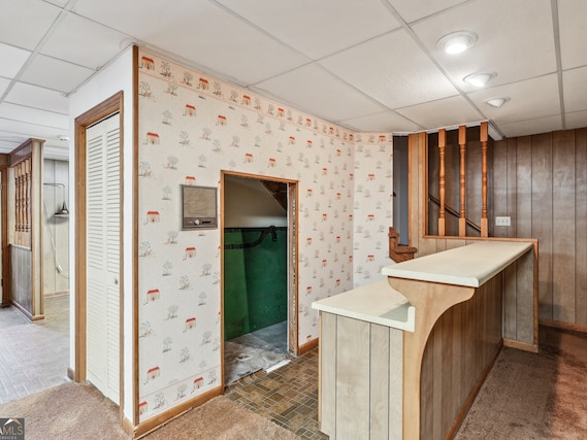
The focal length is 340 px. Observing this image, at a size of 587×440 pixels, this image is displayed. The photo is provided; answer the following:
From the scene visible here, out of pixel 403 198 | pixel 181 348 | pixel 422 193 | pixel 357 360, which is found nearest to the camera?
pixel 357 360

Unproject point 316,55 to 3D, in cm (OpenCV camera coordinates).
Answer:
(14, -106, 216)

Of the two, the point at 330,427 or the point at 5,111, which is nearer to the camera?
the point at 330,427

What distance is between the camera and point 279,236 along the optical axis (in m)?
4.34

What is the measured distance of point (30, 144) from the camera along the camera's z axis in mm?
4261

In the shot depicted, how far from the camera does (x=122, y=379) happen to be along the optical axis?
84.6 inches

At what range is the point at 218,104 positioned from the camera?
2.52 m

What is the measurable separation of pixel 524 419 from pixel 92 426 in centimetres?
285

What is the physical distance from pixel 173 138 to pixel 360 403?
6.36 ft

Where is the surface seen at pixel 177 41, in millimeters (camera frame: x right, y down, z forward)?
(-689, -1062, 1994)

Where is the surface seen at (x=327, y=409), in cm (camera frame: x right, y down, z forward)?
(19, 105, 186)

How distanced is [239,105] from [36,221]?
343 cm

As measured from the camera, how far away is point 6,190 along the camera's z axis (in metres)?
4.99

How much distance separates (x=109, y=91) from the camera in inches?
88.9

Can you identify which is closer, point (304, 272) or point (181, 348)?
point (181, 348)

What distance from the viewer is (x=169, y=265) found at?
2223 mm

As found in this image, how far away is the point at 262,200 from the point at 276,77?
1.98 metres

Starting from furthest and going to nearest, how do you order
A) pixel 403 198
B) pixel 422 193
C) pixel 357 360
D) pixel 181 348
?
1. pixel 403 198
2. pixel 422 193
3. pixel 181 348
4. pixel 357 360

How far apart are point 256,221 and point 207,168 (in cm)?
176

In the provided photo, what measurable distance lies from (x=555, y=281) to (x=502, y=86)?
282 centimetres

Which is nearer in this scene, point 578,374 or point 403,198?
point 578,374

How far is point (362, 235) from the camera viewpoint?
4.04 metres

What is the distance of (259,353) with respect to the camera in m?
3.33
